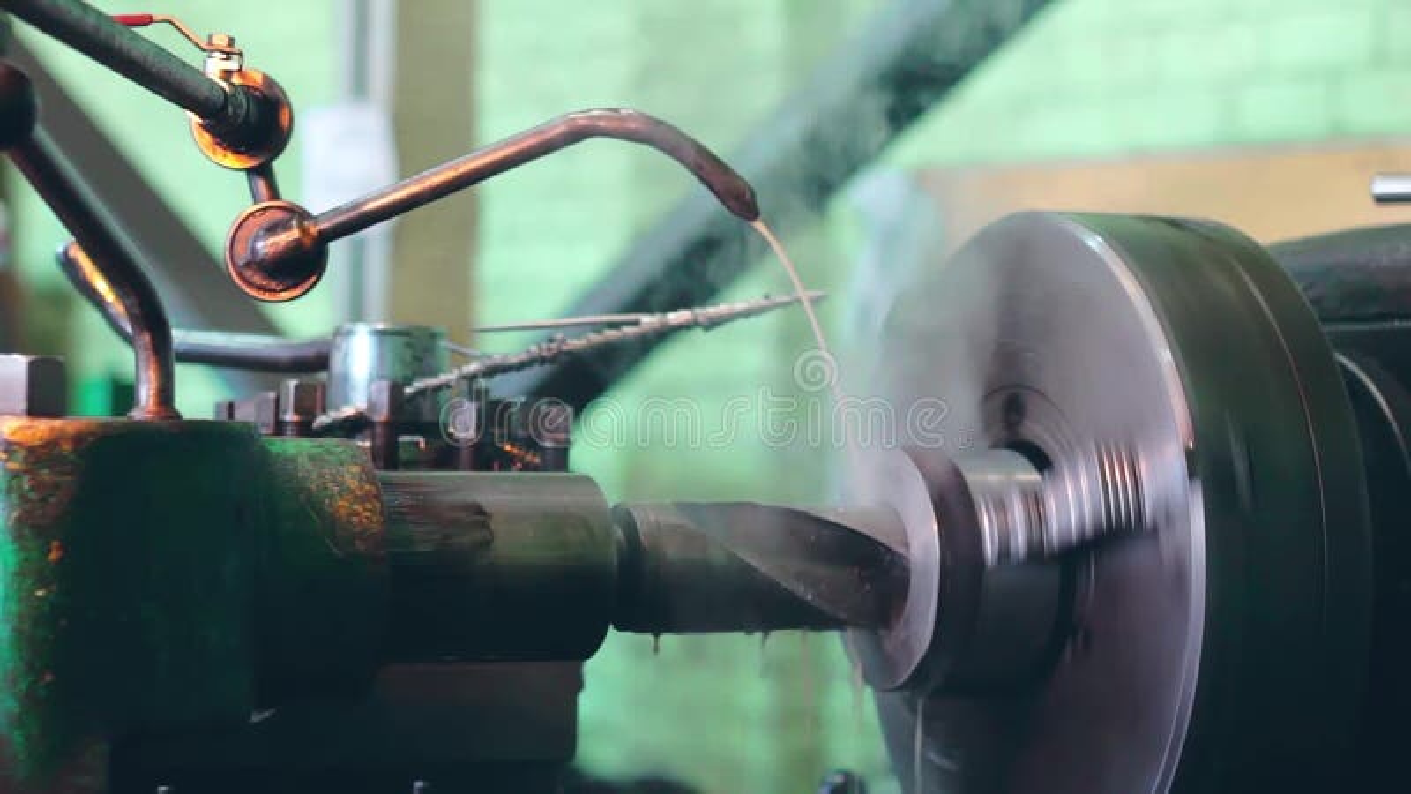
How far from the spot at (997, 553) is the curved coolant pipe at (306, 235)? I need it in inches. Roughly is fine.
Roughly 14 inches.
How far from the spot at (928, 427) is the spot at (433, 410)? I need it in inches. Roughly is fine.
Roughly 11 inches.
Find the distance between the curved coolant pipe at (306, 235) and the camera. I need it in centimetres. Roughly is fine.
Maybe 98 centimetres.
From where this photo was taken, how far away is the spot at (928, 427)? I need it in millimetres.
It's 1151 millimetres away.
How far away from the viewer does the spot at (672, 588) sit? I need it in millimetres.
It's roughly 1013 millimetres from the lens.
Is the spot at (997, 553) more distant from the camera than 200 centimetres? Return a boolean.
false
